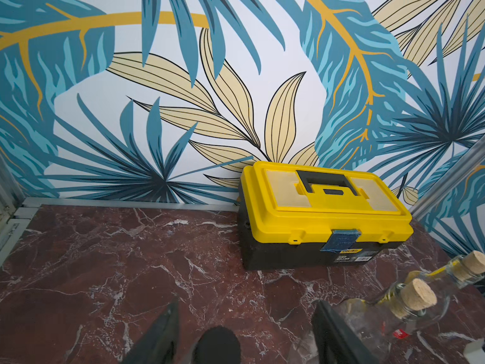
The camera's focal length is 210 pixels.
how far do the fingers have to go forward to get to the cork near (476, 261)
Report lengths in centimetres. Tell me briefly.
Roughly 12.5 centimeters ahead of the tips.
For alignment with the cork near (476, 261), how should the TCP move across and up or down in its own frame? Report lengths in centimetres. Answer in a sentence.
Move the gripper 27.1 centimeters to the right and 9.6 centimeters down.
